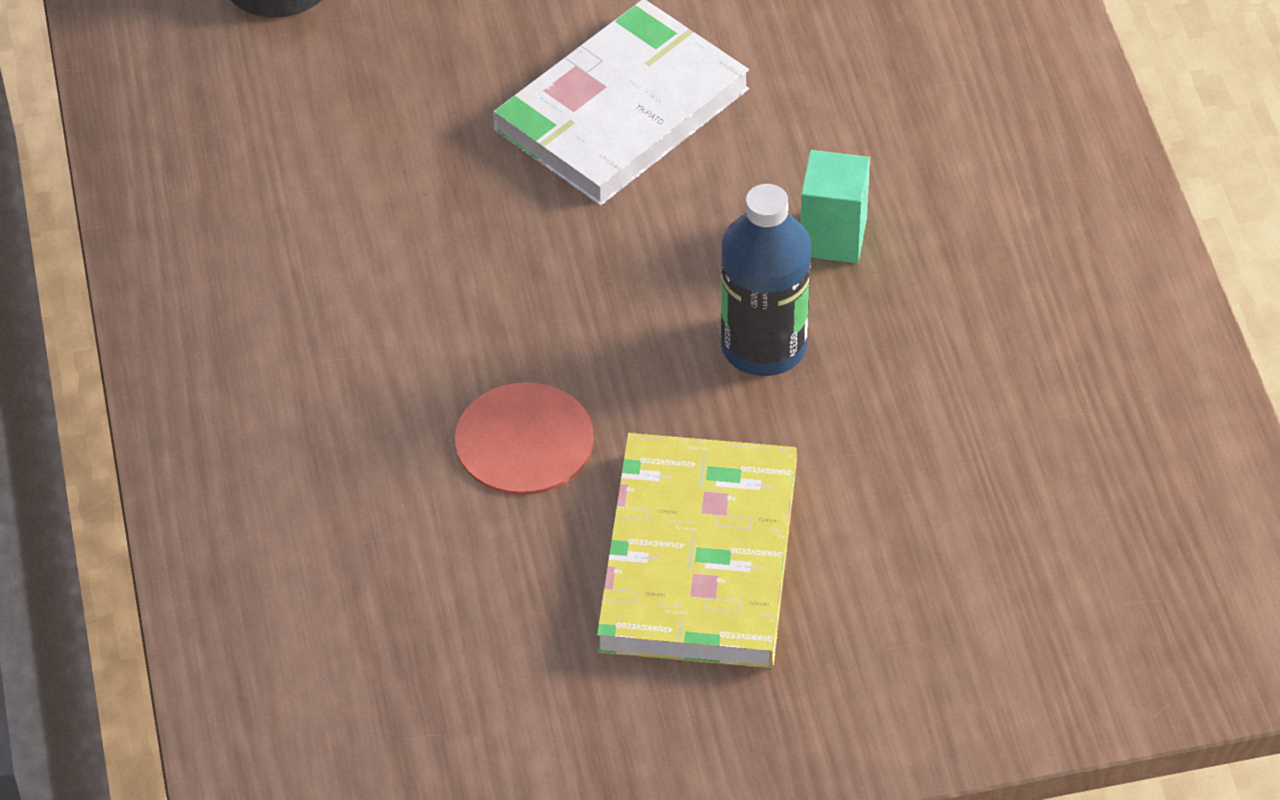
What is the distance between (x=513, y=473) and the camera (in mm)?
2588

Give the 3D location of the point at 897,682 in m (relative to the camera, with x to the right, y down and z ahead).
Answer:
(0.180, 0.198, 2.473)

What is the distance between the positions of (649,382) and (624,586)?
0.20 meters

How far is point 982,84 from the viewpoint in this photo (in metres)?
2.83

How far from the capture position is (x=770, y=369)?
8.664 ft

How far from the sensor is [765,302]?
258.0 cm

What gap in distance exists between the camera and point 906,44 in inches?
112.59

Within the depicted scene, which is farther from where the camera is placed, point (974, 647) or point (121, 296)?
point (121, 296)

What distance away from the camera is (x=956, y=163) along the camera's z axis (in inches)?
109.37

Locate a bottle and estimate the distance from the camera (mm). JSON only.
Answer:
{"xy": [765, 286], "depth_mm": 2566}

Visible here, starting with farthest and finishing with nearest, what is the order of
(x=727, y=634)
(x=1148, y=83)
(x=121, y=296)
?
(x=1148, y=83), (x=121, y=296), (x=727, y=634)

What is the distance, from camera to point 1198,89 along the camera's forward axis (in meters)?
3.91

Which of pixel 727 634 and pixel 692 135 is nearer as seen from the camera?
pixel 727 634

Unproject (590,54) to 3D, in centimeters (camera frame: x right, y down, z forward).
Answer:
(-4.0, -27.6, 282.6)

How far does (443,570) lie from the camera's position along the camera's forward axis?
253.9cm

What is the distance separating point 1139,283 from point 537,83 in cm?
50.2

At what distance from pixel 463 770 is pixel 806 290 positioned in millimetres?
447

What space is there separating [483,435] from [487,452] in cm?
1.6
